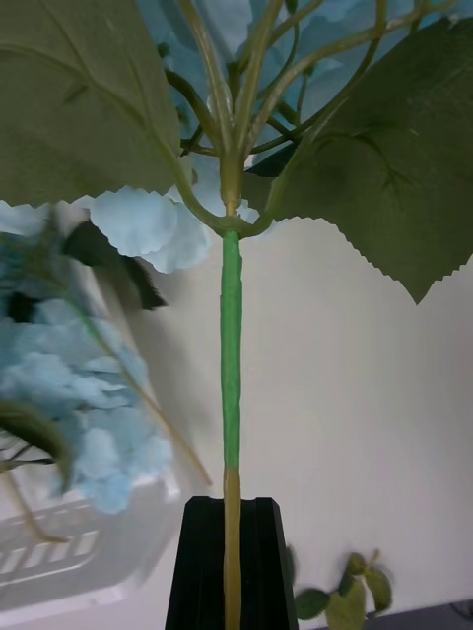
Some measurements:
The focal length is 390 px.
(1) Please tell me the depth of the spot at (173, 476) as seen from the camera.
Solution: Approximately 35.7 cm.
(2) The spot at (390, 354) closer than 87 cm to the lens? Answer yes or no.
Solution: Yes.
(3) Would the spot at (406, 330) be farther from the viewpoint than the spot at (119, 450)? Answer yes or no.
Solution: Yes.
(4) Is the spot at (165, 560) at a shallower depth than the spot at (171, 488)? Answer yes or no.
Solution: No.
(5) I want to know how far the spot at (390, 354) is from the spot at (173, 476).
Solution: Approximately 23.2 cm.
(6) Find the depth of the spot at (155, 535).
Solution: Approximately 32.6 cm.
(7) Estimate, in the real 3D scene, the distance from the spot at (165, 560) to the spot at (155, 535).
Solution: Approximately 13.7 cm.
